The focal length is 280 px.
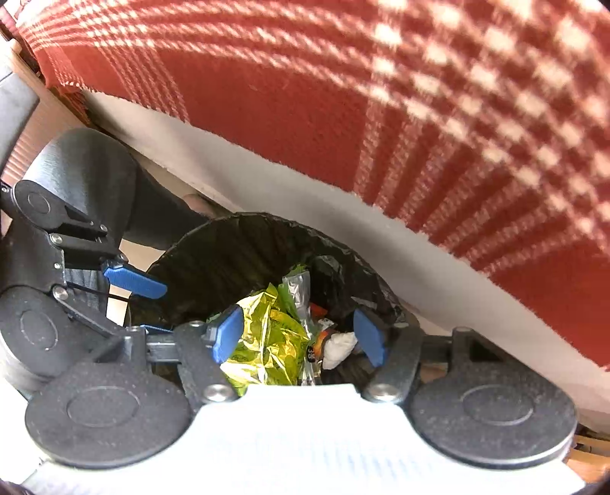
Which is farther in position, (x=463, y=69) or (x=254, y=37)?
(x=254, y=37)

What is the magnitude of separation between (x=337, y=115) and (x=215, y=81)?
0.067 m

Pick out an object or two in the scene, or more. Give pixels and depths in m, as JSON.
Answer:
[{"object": "white tissue wad", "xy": [339, 348], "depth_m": 0.360}, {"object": "black bag", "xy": [229, 244], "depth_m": 0.305}, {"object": "silver foil wrapper", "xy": [299, 289], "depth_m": 0.353}, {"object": "red plaid blanket", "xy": [343, 95], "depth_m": 0.088}, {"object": "crumpled yellow-green wrapper", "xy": [266, 335], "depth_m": 0.339}]

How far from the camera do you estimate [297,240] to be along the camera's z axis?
0.291m

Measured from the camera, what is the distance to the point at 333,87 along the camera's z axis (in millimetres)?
87

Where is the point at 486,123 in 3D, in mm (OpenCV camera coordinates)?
(51, -33, 61)

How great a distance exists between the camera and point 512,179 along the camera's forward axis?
7.0cm

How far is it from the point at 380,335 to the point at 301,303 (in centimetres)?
26.0

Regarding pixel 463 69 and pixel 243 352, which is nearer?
pixel 463 69

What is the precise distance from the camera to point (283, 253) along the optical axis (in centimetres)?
33.4

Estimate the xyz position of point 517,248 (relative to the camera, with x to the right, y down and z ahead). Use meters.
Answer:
(0.091, 0.003, 0.094)

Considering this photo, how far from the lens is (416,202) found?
0.119 m

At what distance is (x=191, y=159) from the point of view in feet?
1.614

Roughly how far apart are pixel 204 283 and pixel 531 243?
0.325 m

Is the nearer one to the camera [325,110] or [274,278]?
[325,110]

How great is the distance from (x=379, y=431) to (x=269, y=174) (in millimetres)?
325

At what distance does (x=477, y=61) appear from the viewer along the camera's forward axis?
0.155 ft

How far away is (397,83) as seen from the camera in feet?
0.230
